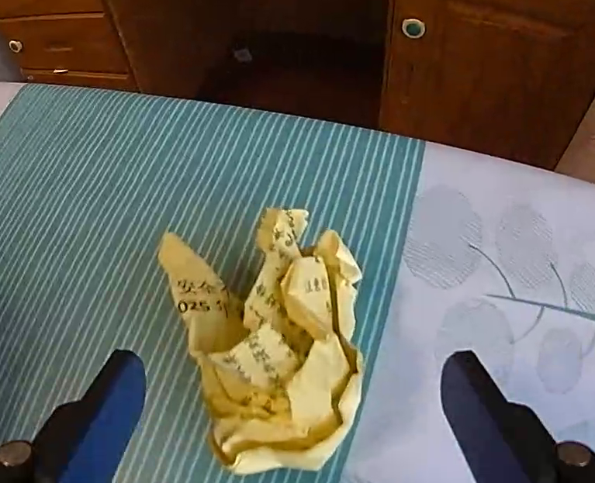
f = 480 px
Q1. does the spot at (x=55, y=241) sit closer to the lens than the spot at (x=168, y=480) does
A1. Nope.

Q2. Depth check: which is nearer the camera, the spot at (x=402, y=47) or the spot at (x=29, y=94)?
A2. The spot at (x=29, y=94).

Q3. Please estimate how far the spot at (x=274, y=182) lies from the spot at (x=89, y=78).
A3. Approximately 35.6 inches.

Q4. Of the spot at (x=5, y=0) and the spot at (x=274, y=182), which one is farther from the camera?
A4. The spot at (x=5, y=0).

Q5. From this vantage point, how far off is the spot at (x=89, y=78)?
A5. Approximately 35.9 inches.

